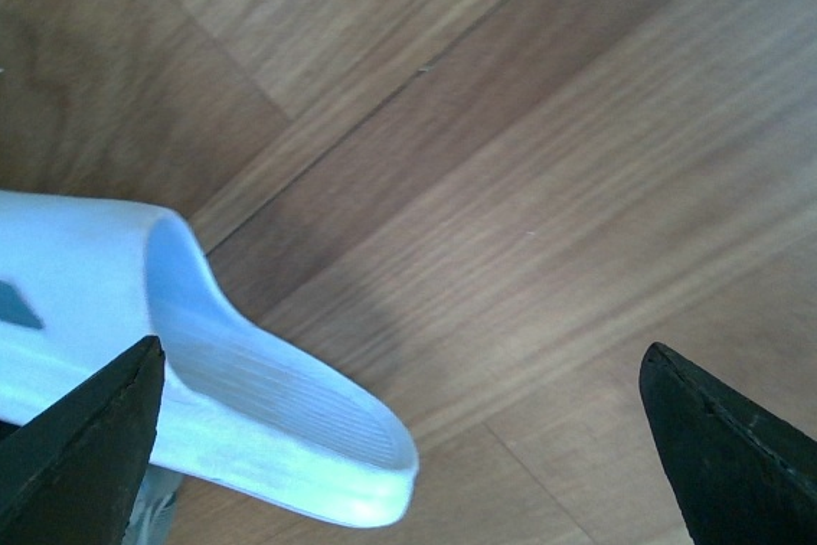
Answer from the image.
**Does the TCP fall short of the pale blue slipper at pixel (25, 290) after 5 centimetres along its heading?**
yes

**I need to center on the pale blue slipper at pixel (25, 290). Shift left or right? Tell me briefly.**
Left!

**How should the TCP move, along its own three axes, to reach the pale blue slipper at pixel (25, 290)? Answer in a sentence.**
Move the gripper 10.6 centimetres left, 3.0 centimetres down and 6.1 centimetres forward.

